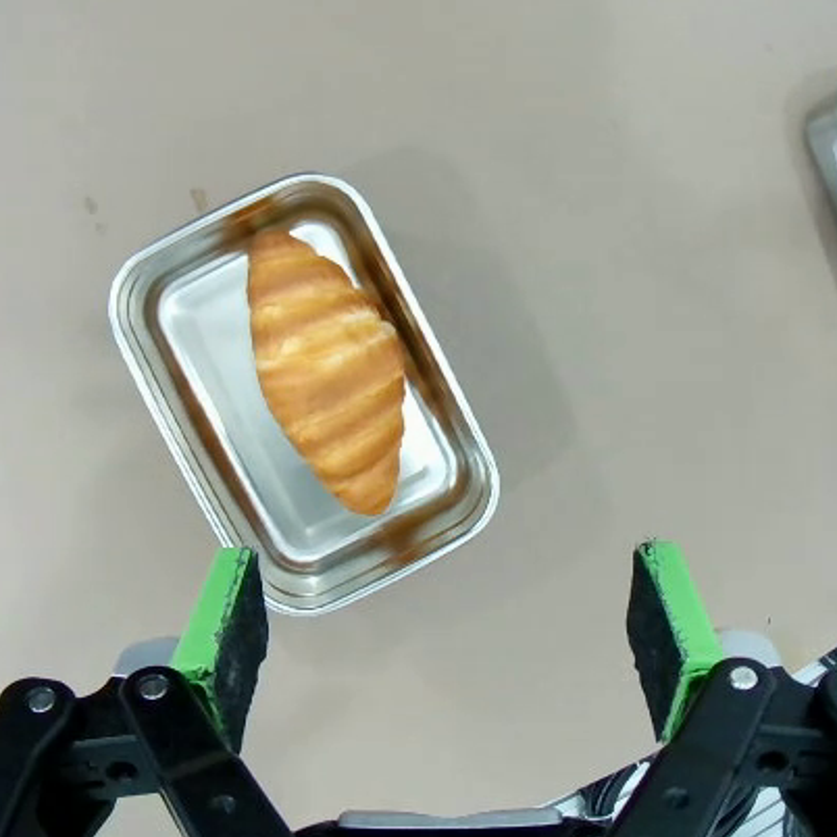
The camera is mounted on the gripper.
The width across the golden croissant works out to 7.1 cm.
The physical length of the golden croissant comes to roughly 12.1 cm.
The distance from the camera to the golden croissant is 33.7 cm.
